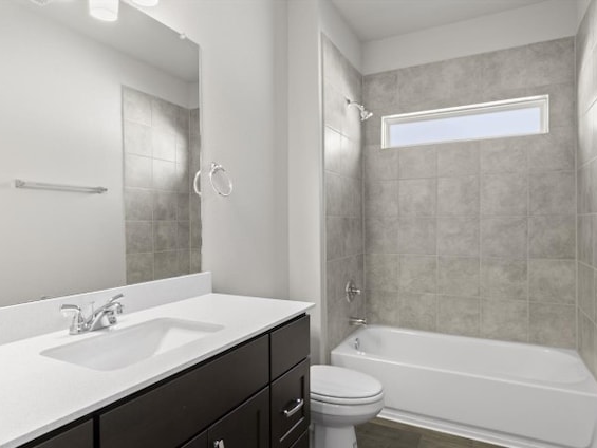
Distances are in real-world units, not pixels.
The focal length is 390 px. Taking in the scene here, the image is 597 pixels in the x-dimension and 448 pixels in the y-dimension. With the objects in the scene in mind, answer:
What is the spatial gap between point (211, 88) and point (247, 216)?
0.69m

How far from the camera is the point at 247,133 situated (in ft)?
7.19

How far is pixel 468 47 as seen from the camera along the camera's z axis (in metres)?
2.93

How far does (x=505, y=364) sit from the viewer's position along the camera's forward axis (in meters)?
2.75

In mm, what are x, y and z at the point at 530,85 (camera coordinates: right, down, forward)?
(1631, -976, 2776)

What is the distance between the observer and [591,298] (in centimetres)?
221

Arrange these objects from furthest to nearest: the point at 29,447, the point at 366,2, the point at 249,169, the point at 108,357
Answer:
the point at 366,2
the point at 249,169
the point at 108,357
the point at 29,447

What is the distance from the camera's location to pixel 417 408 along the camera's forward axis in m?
2.41

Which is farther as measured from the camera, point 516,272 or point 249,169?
point 516,272

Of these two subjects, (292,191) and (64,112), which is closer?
(64,112)

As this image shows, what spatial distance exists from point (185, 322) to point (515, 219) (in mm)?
2457

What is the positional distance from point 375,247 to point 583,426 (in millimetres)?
1685

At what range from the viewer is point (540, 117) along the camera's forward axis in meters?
2.80

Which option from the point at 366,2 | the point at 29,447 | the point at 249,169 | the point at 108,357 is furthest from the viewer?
the point at 366,2

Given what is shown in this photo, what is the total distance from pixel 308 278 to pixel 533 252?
1623 mm

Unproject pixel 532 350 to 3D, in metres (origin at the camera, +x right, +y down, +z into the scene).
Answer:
(1.60, 0.86, 2.70)

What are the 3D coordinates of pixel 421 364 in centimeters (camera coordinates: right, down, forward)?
(77, 88, 248)

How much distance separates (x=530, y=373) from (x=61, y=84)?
311cm

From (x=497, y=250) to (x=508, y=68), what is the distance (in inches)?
51.8

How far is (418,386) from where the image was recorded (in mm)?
2399

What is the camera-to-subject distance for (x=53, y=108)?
124 centimetres

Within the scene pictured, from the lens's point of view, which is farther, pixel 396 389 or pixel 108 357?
pixel 396 389

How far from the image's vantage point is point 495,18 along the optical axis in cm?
285
